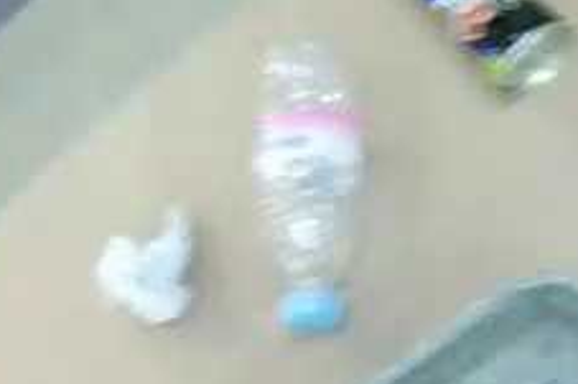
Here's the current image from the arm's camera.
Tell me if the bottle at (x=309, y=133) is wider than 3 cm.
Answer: yes
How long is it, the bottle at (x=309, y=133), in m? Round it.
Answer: 0.16 m end to end.
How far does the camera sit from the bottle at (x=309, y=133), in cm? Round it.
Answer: Estimated at 49 cm.
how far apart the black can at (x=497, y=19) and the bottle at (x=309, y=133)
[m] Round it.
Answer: roughly 0.12 m
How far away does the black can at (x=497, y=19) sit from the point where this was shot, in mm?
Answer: Roughly 482 mm from the viewpoint.
